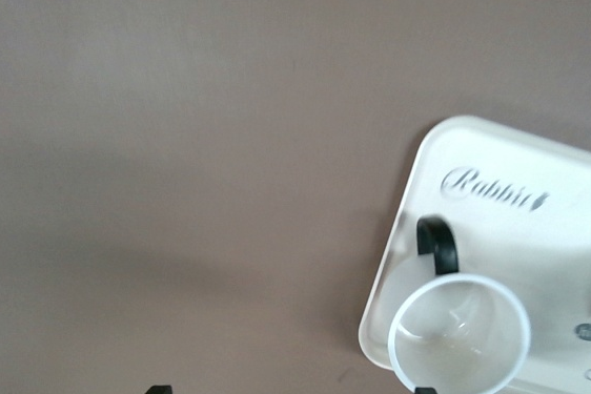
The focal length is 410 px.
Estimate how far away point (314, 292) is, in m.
0.360
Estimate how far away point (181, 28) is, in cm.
31.0
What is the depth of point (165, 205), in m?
0.344
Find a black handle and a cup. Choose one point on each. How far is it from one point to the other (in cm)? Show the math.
Black handle: at (433, 232), depth ≈ 27.4 cm
Cup: at (459, 330), depth ≈ 36.2 cm
Difference across the image ≈ 9.5 cm
Depth difference = 36.2 − 27.4 = 8.8 cm
Distance = √(difference across the image² + depth difference²) = √(9.5² + 8.8²) = 12.9 cm
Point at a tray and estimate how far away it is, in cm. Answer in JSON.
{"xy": [538, 209], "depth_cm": 33.5}
